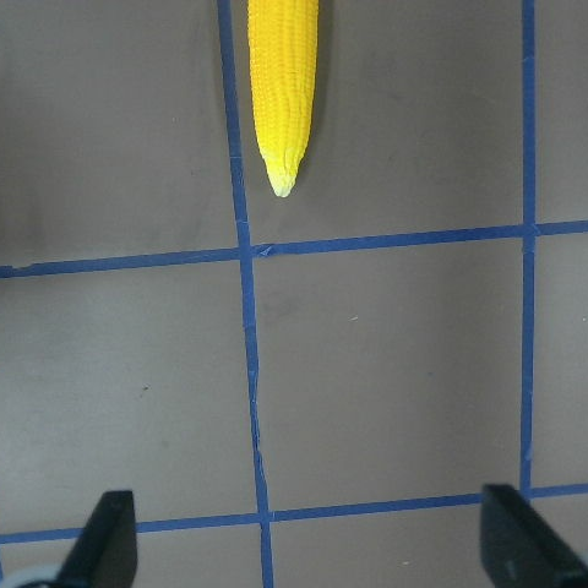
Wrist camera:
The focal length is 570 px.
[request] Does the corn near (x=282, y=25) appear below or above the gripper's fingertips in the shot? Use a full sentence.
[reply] In the shot, the corn near (x=282, y=25) is above the gripper's fingertips.
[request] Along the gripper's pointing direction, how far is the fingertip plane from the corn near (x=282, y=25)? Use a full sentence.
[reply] Ignoring sideways offset, the corn is ahead of the fingertips along the approach axis by 25.5 centimetres.
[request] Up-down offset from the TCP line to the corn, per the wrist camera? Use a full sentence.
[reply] In the gripper's frame, the corn sits relative to its pointing line, up or down, at 21.9 centimetres up.
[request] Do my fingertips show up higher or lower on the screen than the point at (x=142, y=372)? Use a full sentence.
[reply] The fingertips are lower in the photo.
